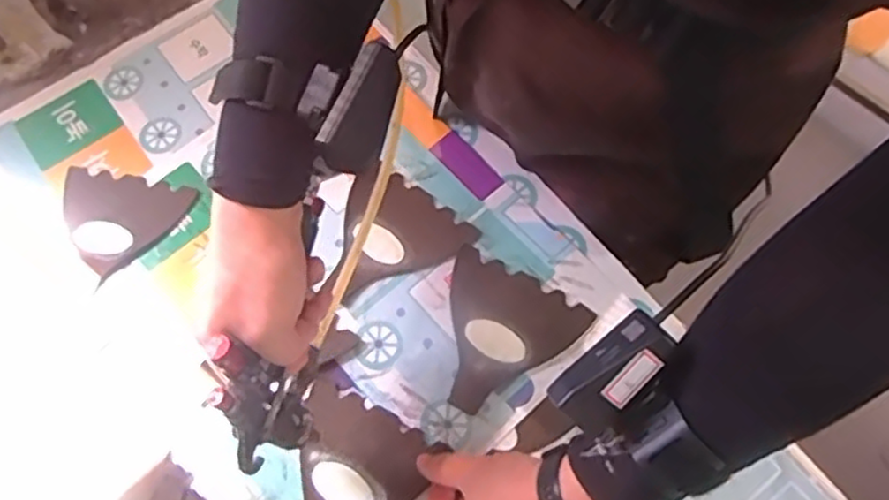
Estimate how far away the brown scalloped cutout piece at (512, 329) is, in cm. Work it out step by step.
Edges: (473, 246), (473, 415)
True size ≈ 13.3 cm
Apparent size = 415 − 246 = 169 px
Focal length ≈ 690 px
Distance from the camera = focal length × true size ÷ apparent size = 690 × 13.3 ÷ 169 = 54.3 cm
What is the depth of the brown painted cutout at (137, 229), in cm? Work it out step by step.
Edges: (62, 199), (199, 199)
True size ≈ 11.9 cm
Apparent size = 199 − 62 = 137 px
Distance from the camera = focal length × true size ÷ apparent size = 690 × 11.9 ÷ 137 = 59.9 cm
